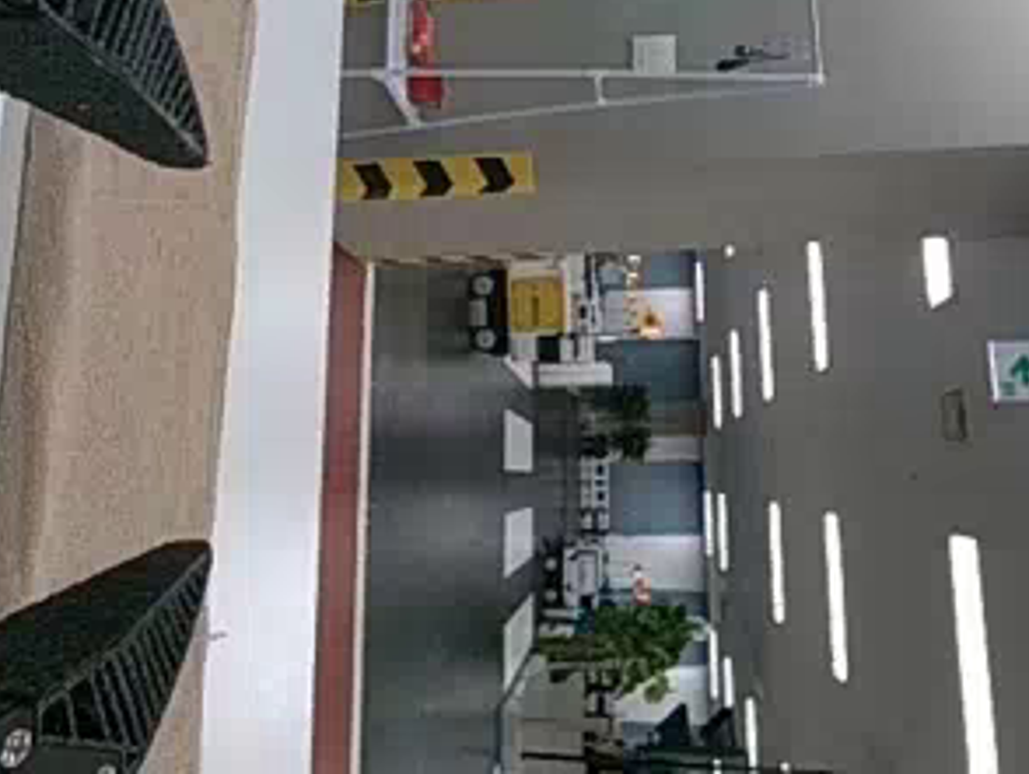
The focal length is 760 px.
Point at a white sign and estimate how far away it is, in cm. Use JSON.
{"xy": [1023, 358], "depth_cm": 279.7}
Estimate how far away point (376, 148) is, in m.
2.30
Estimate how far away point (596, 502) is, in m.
13.16
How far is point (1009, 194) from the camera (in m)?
2.33
